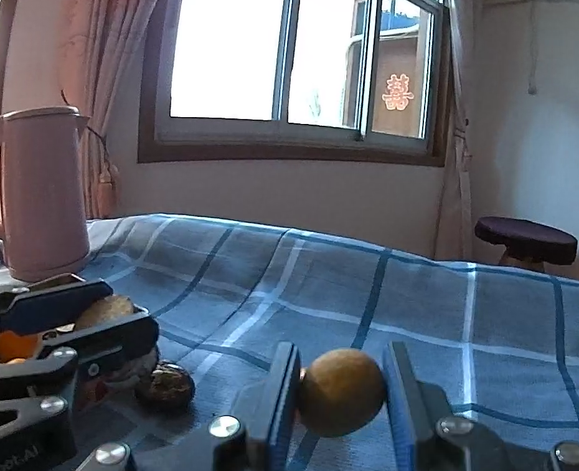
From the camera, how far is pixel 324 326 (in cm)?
36.0

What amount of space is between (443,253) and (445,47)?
1.374m

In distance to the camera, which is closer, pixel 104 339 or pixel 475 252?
pixel 104 339

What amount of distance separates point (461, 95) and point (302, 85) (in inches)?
43.72

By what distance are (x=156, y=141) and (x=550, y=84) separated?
7.488 feet

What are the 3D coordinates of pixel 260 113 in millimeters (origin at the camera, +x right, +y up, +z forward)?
(-132, 518, 1570)

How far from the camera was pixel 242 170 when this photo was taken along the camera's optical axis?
1461mm

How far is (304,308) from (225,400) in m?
0.157

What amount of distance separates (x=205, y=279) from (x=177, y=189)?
3.109 ft

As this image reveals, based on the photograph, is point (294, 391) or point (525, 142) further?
point (525, 142)

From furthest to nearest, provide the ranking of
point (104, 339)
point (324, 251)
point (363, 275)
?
1. point (324, 251)
2. point (363, 275)
3. point (104, 339)

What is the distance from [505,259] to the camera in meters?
1.857

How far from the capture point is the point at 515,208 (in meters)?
2.214

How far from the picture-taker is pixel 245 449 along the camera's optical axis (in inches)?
2.88

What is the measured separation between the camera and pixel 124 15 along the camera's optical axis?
925 mm

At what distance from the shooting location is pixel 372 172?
6.294 feet

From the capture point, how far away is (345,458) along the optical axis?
20.2cm

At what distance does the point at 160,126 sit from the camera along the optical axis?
4.113 feet

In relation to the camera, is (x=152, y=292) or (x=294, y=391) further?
(x=152, y=292)

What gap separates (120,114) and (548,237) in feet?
6.667

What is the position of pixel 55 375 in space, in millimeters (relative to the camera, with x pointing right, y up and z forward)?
(-76, -42, 99)

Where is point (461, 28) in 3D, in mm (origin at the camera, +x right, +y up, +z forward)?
(998, 1287, 1909)

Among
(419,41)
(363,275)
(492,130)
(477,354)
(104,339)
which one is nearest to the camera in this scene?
(104,339)
